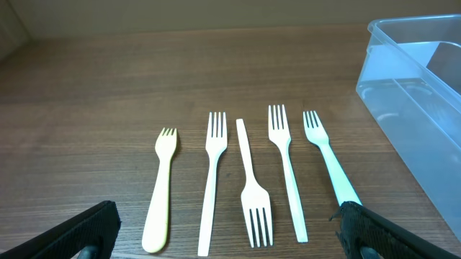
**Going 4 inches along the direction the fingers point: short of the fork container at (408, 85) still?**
Yes

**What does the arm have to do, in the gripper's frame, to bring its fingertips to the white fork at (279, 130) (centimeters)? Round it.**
6 centimeters right, 6 centimeters down, 20 centimeters forward

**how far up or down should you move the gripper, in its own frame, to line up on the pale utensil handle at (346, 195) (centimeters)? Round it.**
9 centimeters down

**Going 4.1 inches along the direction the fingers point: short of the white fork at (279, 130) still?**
Yes

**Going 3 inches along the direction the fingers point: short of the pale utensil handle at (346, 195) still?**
Yes

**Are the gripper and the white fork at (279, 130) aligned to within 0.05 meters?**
No

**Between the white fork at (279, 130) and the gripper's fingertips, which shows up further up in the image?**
The white fork at (279, 130)

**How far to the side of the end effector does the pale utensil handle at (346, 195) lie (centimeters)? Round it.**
12 centimeters right

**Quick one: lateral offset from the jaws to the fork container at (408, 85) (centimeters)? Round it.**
19 centimeters right

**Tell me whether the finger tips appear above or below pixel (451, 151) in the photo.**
Below

